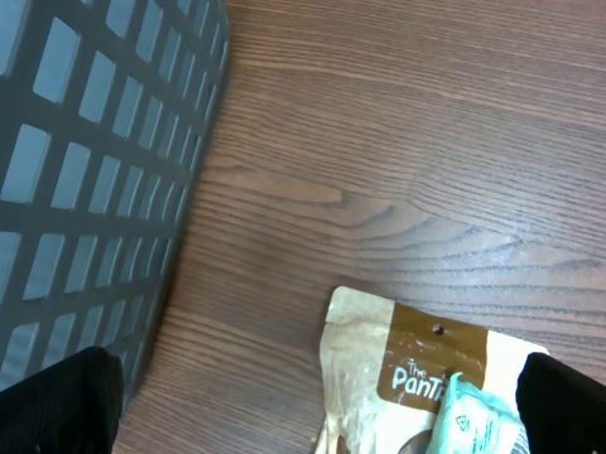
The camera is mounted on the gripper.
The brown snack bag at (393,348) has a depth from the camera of 271 millimetres.
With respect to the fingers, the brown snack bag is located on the right.
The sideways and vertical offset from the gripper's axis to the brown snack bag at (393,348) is 53 millimetres to the right and 119 millimetres down.
